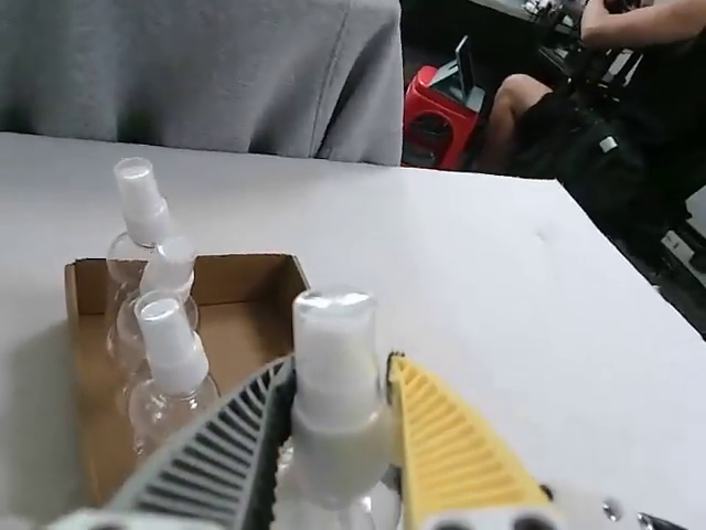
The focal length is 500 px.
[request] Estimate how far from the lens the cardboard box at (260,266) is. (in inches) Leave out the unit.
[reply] 15.3
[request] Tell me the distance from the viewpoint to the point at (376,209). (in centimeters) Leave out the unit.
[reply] 53.2
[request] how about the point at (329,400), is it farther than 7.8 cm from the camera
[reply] yes
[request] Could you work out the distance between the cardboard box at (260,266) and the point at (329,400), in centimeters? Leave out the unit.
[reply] 28.2
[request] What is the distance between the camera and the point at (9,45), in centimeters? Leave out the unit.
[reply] 38.9
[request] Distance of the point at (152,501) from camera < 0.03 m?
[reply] no
